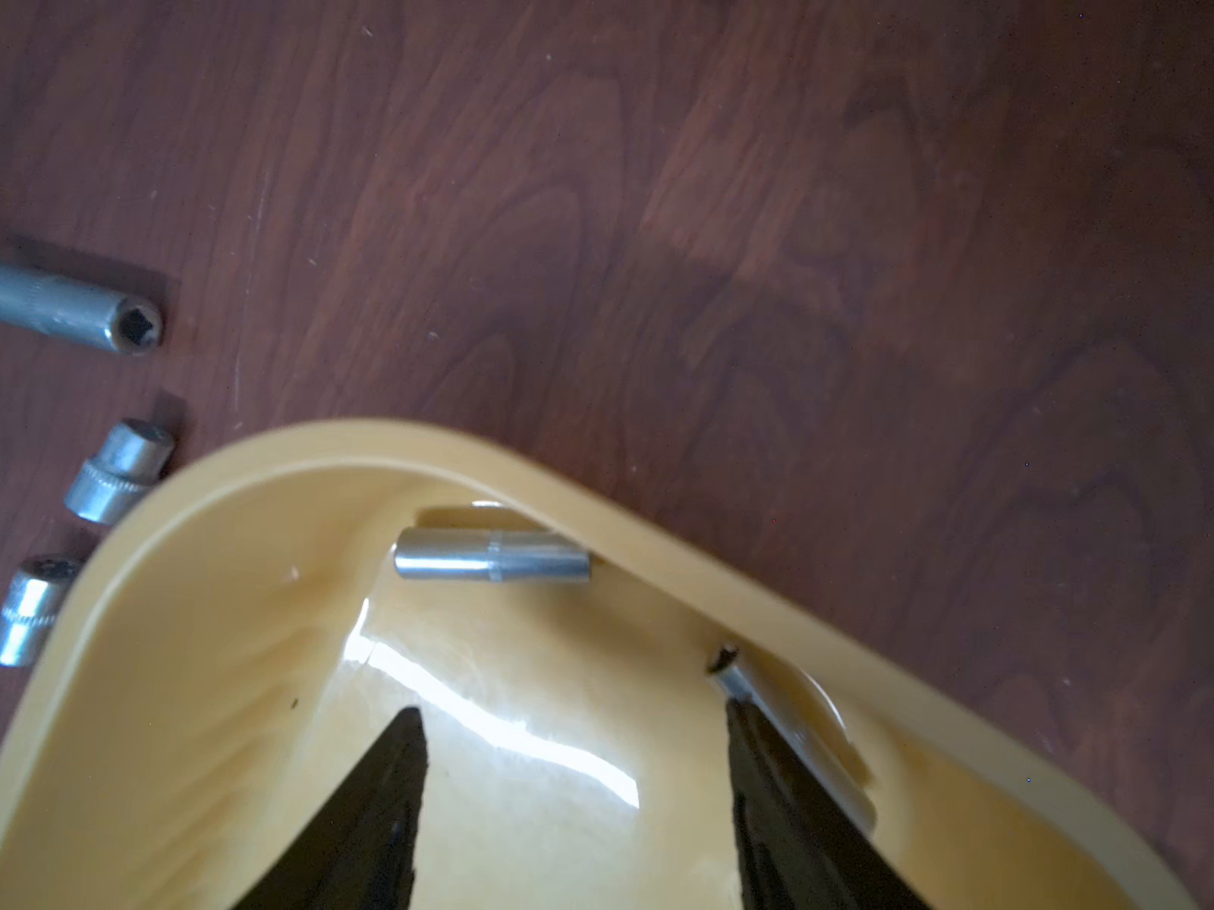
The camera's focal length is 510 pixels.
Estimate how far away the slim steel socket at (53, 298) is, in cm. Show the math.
Real size ≈ 1.4 cm
Edge pixels: (44, 334), (59, 276)
Size in the image = √((59 - 44)² + (334 - 276)²) = 60 px
Depth = focal length × real size / size in the image = 510 × 1.4 / 60 = 11.9 cm
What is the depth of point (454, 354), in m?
0.126
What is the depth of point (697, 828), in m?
0.124
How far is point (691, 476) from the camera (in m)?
0.124
